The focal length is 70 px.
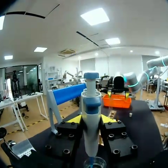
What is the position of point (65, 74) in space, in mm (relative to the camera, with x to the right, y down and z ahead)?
(-794, -394, 3067)

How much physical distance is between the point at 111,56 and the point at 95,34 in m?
3.23

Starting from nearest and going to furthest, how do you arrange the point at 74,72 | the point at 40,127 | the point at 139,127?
the point at 139,127
the point at 40,127
the point at 74,72

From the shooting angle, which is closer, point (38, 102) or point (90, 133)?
point (90, 133)

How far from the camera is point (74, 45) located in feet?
10.97

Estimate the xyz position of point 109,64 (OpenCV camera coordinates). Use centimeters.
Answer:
(187.2, -152.2, 528.6)

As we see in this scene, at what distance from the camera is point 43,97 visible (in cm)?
395.3

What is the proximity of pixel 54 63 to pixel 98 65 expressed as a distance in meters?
3.41

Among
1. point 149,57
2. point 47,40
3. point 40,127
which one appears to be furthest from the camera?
point 149,57

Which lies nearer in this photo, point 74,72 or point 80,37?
point 80,37

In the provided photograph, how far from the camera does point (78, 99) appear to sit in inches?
109.57

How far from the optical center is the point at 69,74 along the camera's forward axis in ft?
9.99

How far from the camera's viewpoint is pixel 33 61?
15.228ft

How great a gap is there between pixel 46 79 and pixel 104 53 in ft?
13.92

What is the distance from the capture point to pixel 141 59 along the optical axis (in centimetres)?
390.2

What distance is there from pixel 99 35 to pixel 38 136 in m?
3.15

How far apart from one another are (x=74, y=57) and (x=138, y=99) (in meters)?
4.98

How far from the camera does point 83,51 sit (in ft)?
14.49

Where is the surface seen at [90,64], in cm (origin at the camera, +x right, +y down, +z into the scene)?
(50.1, -167.8, 613.8)

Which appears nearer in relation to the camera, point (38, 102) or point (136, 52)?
point (38, 102)

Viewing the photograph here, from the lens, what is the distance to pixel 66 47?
11.302 feet

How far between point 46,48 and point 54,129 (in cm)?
371.4

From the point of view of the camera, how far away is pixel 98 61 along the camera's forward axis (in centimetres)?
573.3
